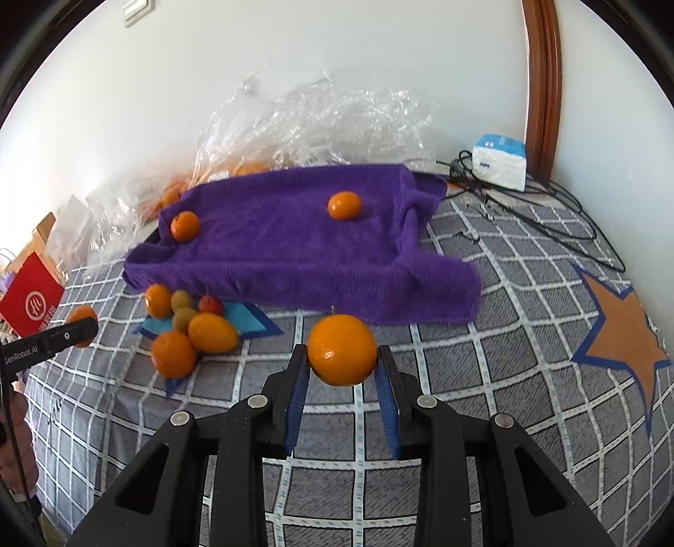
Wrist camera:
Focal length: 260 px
<question>Estimate the camera's range to the spot at (224, 195). Use cm.</question>
<answer>That's 36cm.</answer>
<question>Camera-to-spot at (279, 282) range in cm?</question>
<answer>Depth: 19cm.</answer>
<question>Along the viewing direction, how far away is the spot at (513, 187) in cm?</question>
<answer>Roughly 31cm.</answer>
<question>Tell me the distance from the viewpoint to the spot at (538, 437). Use cm.</question>
<answer>I'd say 10cm.</answer>
<question>Straight-line distance, the spot at (506, 285) to the spot at (224, 195) in cm?</question>
<answer>Around 39cm, point to point.</answer>
<question>Does the spot at (300, 91) or the spot at (506, 285) sit farther from the camera?</question>
<answer>The spot at (300, 91) lies farther out.</answer>
<question>camera to the spot at (227, 175) distance pls
Use cm.</question>
<answer>Somewhere near 38cm.</answer>
